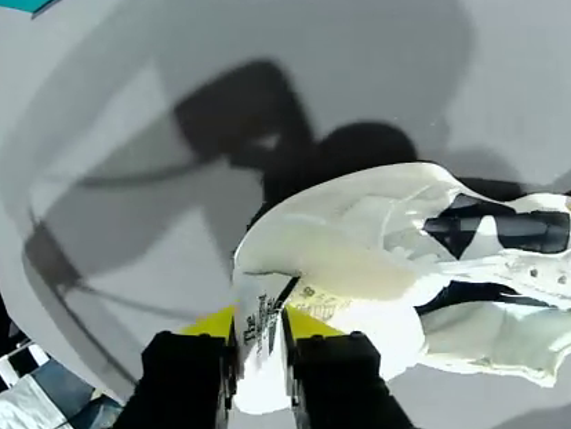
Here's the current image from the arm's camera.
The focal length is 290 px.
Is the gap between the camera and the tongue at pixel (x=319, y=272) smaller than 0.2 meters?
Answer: yes
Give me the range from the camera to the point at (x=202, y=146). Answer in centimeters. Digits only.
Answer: 21.2
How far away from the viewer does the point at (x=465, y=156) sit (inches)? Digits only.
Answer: 6.7
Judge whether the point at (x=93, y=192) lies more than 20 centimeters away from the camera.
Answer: yes
